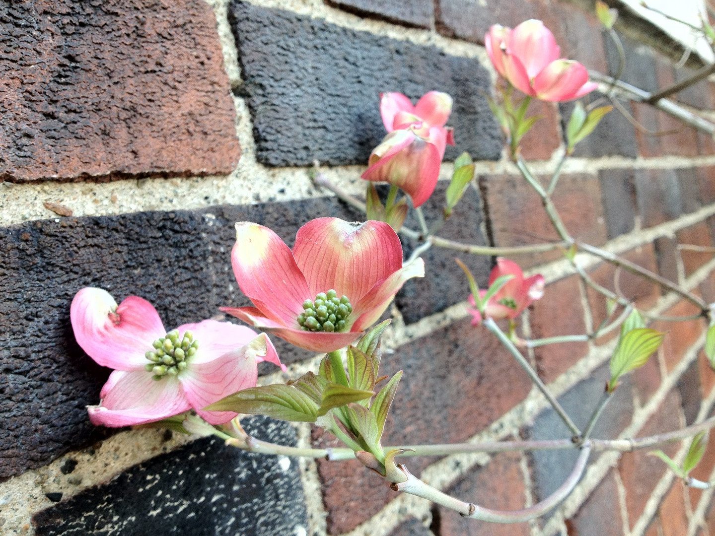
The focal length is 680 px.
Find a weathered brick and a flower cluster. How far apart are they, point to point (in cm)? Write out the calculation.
Weathered brick: at (442, 259), depth ≈ 30.3 cm
Flower cluster: at (411, 143), depth ≈ 21.4 cm
Difference in the image plane ≈ 4.1 cm
Depth difference = 30.3 − 21.4 = 8.9 cm
Total distance = √(difference in the image plane² + depth difference²) = √(4.1² + 8.9²) = 9.8 cm
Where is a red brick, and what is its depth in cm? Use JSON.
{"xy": [646, 464], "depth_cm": 43.7}
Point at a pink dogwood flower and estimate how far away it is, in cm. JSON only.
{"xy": [162, 360], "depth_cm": 18.6}
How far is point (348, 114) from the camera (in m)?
0.26
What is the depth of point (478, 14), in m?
0.33
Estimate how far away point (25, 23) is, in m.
0.19
